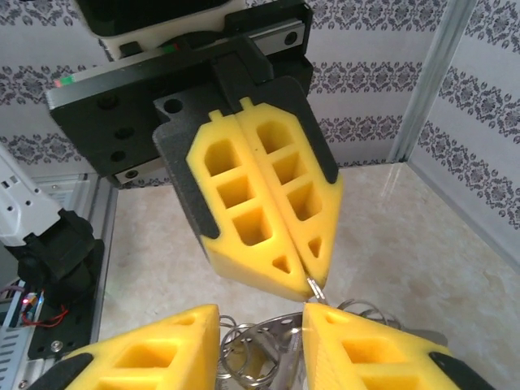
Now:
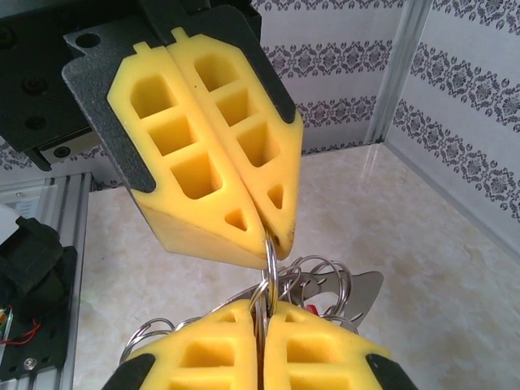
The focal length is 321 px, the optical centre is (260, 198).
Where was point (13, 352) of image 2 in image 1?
[42, 333]
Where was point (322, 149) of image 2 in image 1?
[345, 164]
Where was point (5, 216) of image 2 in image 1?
[49, 206]
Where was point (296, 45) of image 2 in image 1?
[327, 62]
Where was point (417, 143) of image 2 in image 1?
[441, 165]
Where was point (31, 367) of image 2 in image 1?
[57, 349]
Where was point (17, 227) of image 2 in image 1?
[58, 217]
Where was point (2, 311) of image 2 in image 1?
[34, 295]
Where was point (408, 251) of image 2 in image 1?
[425, 272]
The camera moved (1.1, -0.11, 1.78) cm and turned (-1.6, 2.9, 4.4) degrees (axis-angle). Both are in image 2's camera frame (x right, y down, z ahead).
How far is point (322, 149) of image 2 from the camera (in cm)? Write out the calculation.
In image 1: (345, 164)
Lens distortion: small
With the camera's turn undone = (345, 164) rotated by (1.6, -2.9, -4.4) degrees = (325, 150)
Parallax in x = 325 − 322 = 3 px, too small to triangulate
Estimated depth ≈ 87.7 cm
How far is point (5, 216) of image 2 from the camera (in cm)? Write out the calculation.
In image 1: (49, 206)
Lens distortion: small
With the camera's turn undone = (49, 206) rotated by (1.6, -2.9, -4.4) degrees = (26, 215)
Parallax in x = 26 − 5 = 21 px
Pixels from centre = 26 − 260 = -234 px
Depth = (focal length × move right − pixels from centre × move ahead) / parallax = (321 × 1.1 − (-234) × 1.78) / 21 = (353.1 − (-416.52)) / 21 = 769.62 / 21 = 36.6 cm
